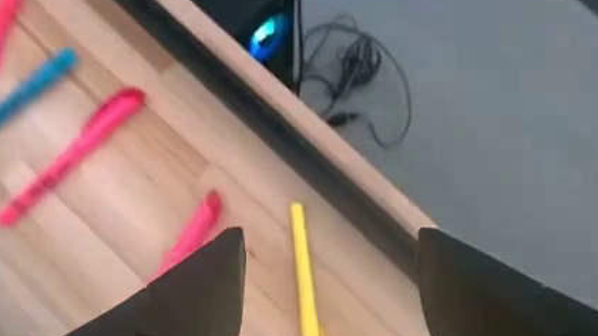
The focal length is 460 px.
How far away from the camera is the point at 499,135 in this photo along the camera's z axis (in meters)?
1.194

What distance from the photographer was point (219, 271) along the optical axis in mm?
80

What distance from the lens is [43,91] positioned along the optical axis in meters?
0.342

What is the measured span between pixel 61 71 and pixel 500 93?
3.709ft

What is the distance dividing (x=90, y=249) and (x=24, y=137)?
9.9cm

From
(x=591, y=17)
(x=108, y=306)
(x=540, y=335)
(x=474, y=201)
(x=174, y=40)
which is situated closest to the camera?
(x=540, y=335)

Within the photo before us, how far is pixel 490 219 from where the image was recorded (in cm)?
115.4

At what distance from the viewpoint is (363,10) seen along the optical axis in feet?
4.121

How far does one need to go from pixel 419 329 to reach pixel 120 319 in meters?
0.288

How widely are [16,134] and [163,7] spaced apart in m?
0.144

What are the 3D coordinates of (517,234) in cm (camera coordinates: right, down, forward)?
(54.3, 16.5, 114.8)

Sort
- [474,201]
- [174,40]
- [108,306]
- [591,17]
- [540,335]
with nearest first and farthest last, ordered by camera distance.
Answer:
[540,335], [108,306], [174,40], [474,201], [591,17]

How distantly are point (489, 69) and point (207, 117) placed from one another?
108.0 cm

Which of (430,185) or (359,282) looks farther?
(430,185)

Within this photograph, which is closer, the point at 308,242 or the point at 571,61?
the point at 308,242

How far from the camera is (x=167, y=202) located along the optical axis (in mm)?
328

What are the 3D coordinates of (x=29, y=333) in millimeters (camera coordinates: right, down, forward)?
(-186, 114, 310)

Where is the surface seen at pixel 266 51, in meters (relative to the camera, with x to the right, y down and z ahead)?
(-0.058, -0.208, 0.826)

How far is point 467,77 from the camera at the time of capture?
4.010ft

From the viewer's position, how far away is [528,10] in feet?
4.135

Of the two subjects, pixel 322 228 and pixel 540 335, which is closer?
pixel 540 335

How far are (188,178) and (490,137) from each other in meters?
1.039

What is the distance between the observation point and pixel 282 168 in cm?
33.4
